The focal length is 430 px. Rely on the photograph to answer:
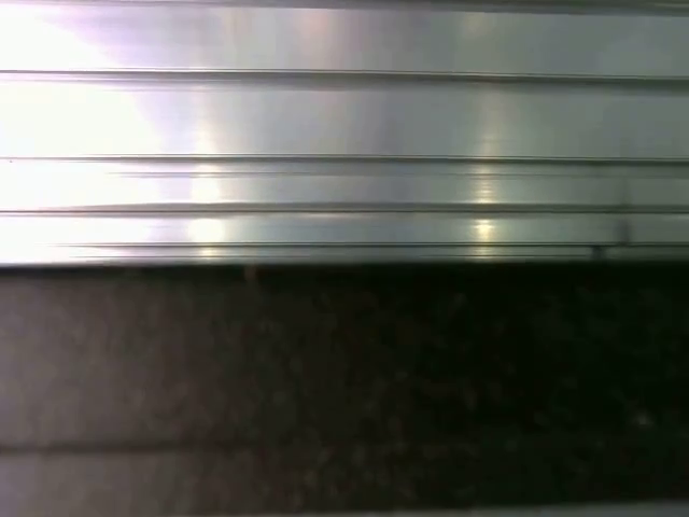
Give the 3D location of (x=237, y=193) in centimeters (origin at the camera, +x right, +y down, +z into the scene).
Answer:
(-5.0, -3.3, 19.9)

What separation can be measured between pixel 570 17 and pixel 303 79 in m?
0.129

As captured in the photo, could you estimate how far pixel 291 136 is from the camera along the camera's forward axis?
0.196 m

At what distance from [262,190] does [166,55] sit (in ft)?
0.244

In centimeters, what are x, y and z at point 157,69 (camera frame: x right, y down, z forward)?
(-8.5, -8.8, 19.2)

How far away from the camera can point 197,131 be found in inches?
7.66

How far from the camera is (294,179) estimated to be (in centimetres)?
19.8

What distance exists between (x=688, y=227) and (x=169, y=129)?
25.5cm

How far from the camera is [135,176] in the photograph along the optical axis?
19.7 cm

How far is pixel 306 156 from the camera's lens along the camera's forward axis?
0.645 feet

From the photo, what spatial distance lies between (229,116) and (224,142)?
0.040ft

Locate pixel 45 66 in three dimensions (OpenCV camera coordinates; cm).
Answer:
(-13.5, -8.9, 19.0)

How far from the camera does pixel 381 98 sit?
0.197 metres

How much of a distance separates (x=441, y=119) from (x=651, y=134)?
102 millimetres

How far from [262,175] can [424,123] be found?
0.079 m

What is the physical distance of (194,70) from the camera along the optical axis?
193 mm

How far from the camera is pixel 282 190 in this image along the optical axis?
19.9 centimetres

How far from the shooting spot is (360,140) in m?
0.197
